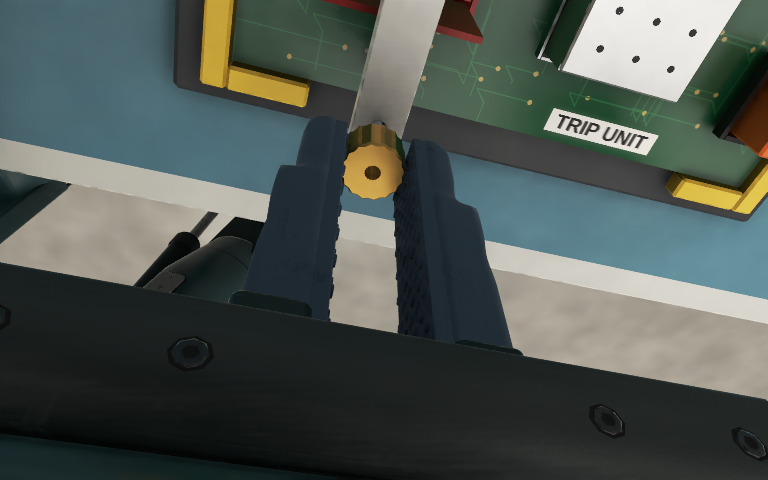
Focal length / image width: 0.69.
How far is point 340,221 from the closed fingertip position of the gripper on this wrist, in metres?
0.130

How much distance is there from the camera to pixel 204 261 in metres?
0.609

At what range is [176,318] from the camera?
0.202 feet

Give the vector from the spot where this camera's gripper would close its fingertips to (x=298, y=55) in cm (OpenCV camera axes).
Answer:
(-3.0, -5.0, 5.9)

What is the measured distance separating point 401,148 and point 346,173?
17 millimetres

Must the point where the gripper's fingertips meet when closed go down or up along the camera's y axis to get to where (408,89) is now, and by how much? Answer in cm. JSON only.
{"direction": "up", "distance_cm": 2.2}

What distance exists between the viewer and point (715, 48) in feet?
0.690

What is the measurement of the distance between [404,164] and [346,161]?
16mm

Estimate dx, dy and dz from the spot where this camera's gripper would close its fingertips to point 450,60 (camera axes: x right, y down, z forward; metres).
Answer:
(0.030, -0.048, 0.061)

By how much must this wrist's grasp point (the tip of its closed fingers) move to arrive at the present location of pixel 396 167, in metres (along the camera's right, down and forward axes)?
(0.007, 0.003, -0.009)

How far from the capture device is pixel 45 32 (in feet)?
0.718

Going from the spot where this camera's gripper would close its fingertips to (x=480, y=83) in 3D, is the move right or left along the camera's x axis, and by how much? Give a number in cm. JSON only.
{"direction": "right", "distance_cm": 4.2}

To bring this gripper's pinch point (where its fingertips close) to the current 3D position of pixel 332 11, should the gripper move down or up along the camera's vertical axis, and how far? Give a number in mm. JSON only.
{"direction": "up", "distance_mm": 63}

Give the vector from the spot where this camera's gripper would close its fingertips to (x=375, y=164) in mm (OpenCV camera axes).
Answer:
(1, 3, -9)

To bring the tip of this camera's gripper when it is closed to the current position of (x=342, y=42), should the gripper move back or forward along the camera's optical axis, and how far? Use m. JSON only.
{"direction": "forward", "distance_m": 0.056}

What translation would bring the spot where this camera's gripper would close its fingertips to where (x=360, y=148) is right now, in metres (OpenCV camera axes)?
(-0.003, -0.001, -0.012)

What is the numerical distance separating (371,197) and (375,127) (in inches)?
0.75

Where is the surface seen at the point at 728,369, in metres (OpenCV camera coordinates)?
(1.098, 0.413, 1.711)

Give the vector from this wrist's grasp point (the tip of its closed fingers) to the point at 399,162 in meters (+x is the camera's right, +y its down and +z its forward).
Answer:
(0.007, 0.002, -0.010)

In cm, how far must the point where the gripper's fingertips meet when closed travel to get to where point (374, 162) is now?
1.0
